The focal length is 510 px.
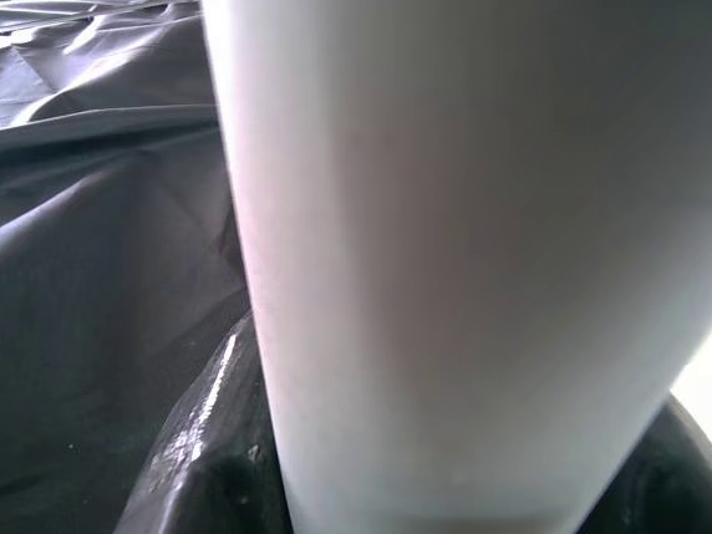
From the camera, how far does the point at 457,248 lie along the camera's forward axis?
1.82 inches

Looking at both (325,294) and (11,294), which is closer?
(325,294)

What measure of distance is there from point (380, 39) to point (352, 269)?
0.02 metres

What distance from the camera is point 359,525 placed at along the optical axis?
6.0cm

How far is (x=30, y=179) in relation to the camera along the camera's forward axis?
219 millimetres

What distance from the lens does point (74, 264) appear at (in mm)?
178

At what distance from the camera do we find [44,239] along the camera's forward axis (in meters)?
0.19

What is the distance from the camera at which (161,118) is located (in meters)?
0.26

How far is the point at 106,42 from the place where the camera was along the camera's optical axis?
1.187 feet

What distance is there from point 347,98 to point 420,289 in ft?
0.06

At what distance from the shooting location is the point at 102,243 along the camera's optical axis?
188 mm

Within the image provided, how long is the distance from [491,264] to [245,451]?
3.4cm

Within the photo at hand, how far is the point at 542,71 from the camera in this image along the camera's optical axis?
37mm

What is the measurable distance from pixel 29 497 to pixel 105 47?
33.5cm

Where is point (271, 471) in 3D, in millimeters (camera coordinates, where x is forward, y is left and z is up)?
(59, 10, -24)

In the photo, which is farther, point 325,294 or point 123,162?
point 123,162

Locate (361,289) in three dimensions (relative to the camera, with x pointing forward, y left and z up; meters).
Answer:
(0.052, -0.001, -0.002)

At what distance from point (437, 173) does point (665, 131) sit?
1.8 cm

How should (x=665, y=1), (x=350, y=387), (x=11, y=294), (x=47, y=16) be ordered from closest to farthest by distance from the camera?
1. (x=665, y=1)
2. (x=350, y=387)
3. (x=11, y=294)
4. (x=47, y=16)

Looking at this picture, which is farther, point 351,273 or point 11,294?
point 11,294

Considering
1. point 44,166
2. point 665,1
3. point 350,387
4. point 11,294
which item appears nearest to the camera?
point 665,1

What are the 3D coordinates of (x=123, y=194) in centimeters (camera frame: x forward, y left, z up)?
(21.3, 9.9, 3.1)

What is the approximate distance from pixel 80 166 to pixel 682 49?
0.812 feet
